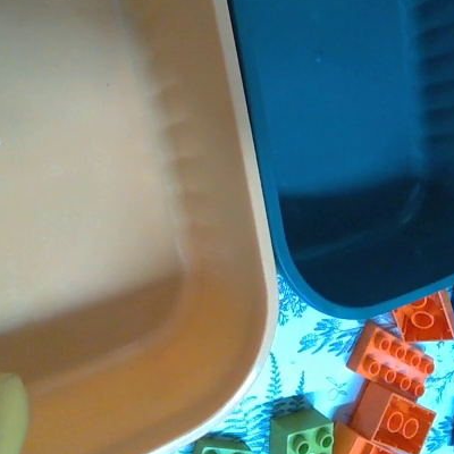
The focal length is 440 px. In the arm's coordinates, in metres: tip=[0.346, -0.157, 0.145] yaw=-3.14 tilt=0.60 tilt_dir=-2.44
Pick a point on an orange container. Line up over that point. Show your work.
Orange container: at (70, 234)
Where the gripper would land: (117, 285)
Error right in the image ≈ -0.020 m
Error up in the image ≈ 0.025 m
Image right, in the arm's axes = (cos(yaw), sin(yaw)) = (cos(-3.14), sin(-3.14)) = (-1.000, -0.002)
Image up, in the arm's axes = (-sin(yaw), cos(yaw)) = (0.002, -1.000)
Move = error right × image right + error up × image up = -0.020 × (-1.000, -0.002) + 0.025 × (0.002, -1.000) = (0.020, -0.025) m
Target = tip + move = (0.346, -0.157) + (0.020, -0.025) = (0.366, -0.182) m
Length of the move = √(0.020² + (-0.025)²) = 0.032 m
Lined up to begin with (within 0.02 m)? 0.032 ≥ 0.02, so no
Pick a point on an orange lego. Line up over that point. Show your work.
Orange lego: at (384, 359)
Where the gripper would land: (117, 285)
Error right in the image ≈ 0.163 m
Error up in the image ≈ -0.064 m
Image right, in the arm's axes = (cos(yaw), sin(yaw)) = (cos(-3.14), sin(-3.14)) = (-1.000, -0.002)
Image up, in the arm's axes = (-sin(yaw), cos(yaw)) = (0.002, -1.000)
Move = error right × image right + error up × image up = 0.163 × (-1.000, -0.002) + (-0.064) × (0.002, -1.000) = (-0.163, 0.064) m
Target = tip + move = (0.346, -0.157) + (-0.163, 0.064) = (0.183, -0.093) m
Length of the move = √((-0.163)² + 0.064²) = 0.175 m
Lined up to begin with (within 0.02 m)? 0.175 ≥ 0.02, so no
